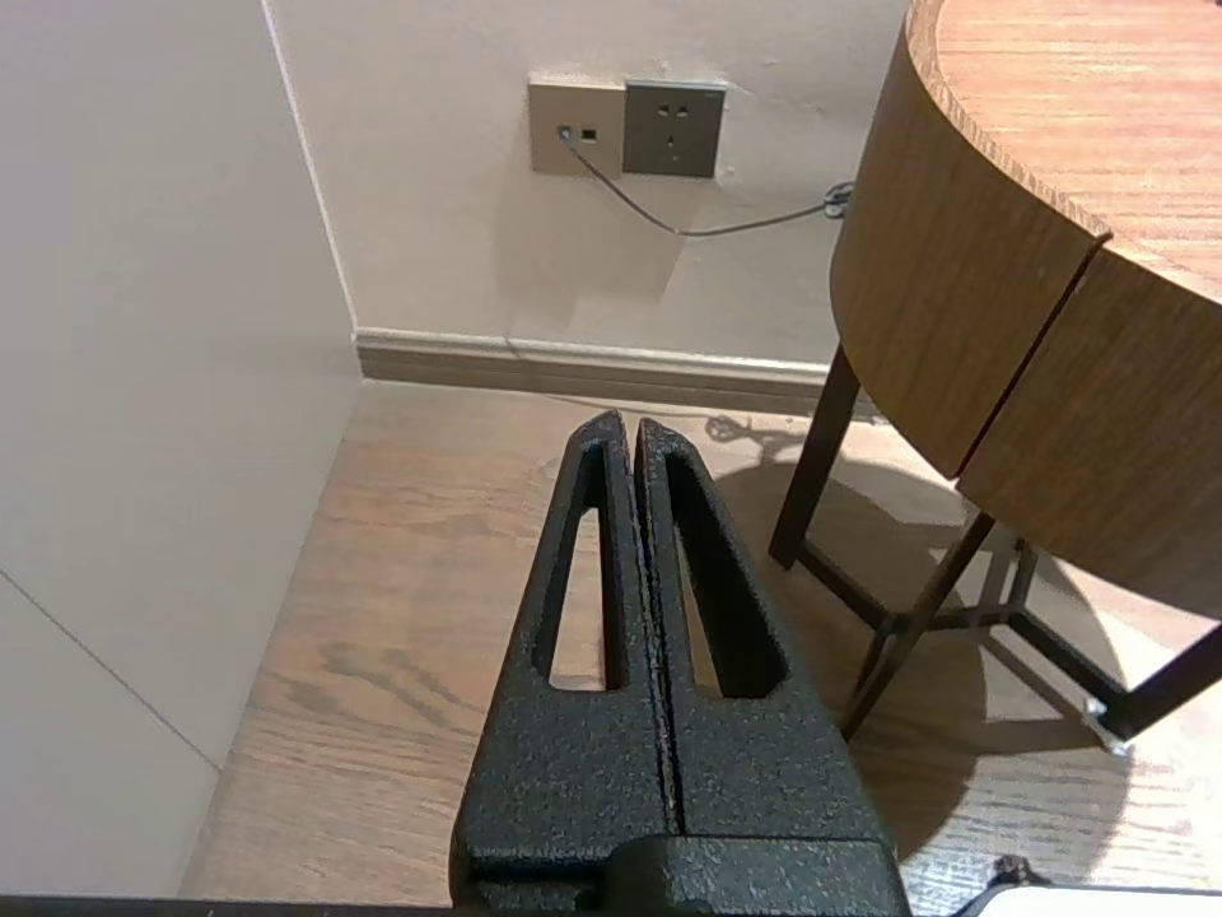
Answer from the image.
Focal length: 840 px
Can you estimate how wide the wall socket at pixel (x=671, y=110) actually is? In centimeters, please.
It measures about 9.1 centimeters.

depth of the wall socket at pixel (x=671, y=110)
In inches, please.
The wall socket at pixel (x=671, y=110) sits about 30.8 inches away.

